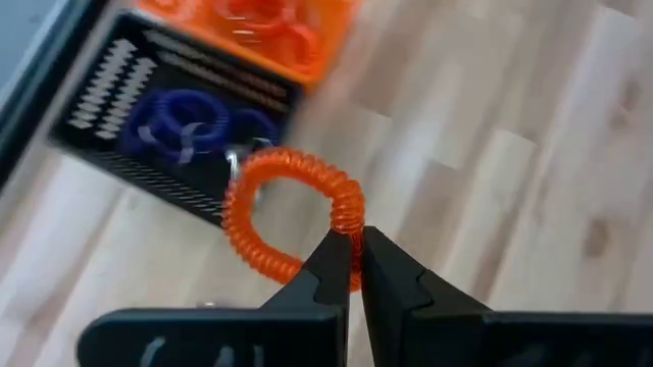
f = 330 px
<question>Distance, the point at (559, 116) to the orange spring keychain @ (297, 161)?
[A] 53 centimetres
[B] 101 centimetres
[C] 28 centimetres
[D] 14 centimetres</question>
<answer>[C] 28 centimetres</answer>
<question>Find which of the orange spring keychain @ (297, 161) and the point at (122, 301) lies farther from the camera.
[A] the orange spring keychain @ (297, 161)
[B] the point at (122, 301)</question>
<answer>[B] the point at (122, 301)</answer>
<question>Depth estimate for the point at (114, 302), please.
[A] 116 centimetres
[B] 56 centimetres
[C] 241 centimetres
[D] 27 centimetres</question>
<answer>[D] 27 centimetres</answer>
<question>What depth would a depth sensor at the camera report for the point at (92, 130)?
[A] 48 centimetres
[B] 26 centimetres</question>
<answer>[B] 26 centimetres</answer>
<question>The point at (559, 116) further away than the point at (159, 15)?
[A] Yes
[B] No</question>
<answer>[A] Yes</answer>
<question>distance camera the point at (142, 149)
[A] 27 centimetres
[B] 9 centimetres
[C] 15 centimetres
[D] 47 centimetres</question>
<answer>[A] 27 centimetres</answer>
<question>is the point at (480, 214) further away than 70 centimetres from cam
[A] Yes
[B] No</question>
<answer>[B] No</answer>
